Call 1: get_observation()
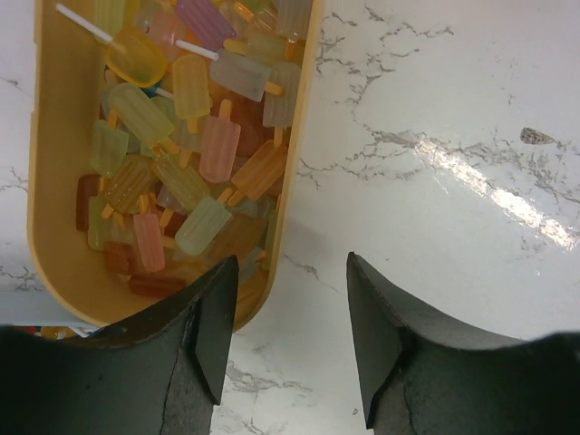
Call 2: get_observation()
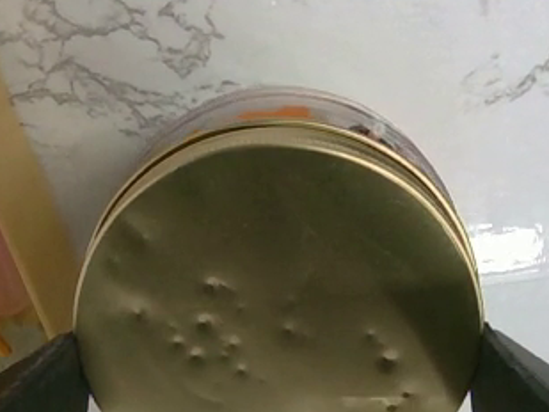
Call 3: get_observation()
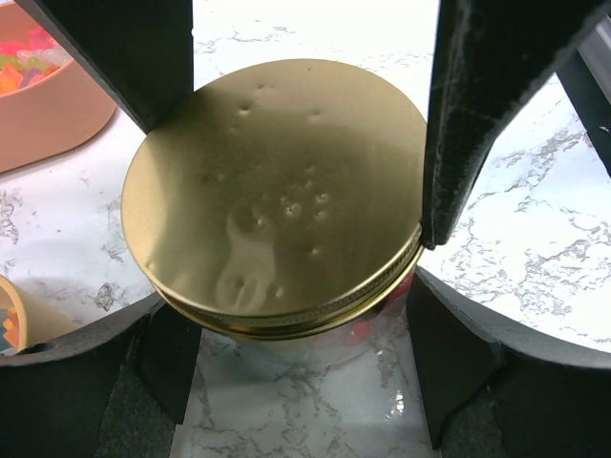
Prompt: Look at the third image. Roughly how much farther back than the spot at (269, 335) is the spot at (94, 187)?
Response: 11.1 cm.

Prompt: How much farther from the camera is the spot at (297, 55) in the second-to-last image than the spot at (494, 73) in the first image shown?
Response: 4.4 cm.

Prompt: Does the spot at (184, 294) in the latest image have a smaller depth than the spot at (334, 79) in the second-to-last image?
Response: Yes.

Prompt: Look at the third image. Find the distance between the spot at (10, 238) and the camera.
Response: 18.0 cm.

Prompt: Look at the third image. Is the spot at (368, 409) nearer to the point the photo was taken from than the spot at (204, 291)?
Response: No.

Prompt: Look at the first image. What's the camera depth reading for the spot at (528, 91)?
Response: 15.9 cm.

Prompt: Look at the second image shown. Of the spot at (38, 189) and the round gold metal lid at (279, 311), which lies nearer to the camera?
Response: The round gold metal lid at (279, 311).

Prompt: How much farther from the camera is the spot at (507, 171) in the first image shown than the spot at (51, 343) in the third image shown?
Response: 8.7 cm.

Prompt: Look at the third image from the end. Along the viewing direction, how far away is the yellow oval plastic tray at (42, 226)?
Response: 14.5 cm.

